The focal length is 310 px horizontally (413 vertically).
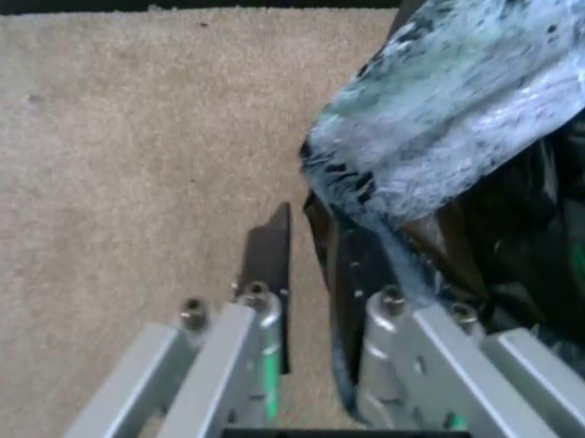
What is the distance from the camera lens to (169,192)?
36.2 cm

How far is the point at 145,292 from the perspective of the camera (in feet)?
1.03

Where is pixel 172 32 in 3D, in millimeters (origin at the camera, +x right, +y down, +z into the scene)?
(-180, -211, 460)

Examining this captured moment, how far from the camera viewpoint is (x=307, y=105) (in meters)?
0.45

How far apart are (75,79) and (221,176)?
22.3cm

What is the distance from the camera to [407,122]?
117 mm

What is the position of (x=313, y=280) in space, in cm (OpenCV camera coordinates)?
(2.3, 5.2, 34.9)

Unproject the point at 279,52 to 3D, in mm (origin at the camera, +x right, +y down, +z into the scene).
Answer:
(-21, -194, 481)

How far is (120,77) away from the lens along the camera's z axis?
41.3 cm

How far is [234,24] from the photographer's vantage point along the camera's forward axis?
19.19 inches

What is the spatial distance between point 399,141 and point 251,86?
362 millimetres

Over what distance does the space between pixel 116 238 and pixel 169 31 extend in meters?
0.26

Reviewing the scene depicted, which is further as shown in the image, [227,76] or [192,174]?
[227,76]

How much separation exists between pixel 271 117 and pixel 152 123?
0.16 m

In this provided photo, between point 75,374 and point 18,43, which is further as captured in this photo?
point 18,43

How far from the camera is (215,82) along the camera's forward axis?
438mm

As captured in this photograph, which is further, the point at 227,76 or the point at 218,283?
the point at 227,76

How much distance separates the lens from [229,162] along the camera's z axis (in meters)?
0.39

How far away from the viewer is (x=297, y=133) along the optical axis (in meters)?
0.43

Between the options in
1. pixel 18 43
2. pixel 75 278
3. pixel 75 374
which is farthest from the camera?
pixel 18 43

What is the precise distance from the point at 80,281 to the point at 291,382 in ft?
0.75

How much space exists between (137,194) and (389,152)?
319 mm

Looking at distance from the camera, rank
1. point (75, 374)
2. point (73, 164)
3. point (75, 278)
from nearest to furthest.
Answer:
point (75, 374) < point (75, 278) < point (73, 164)
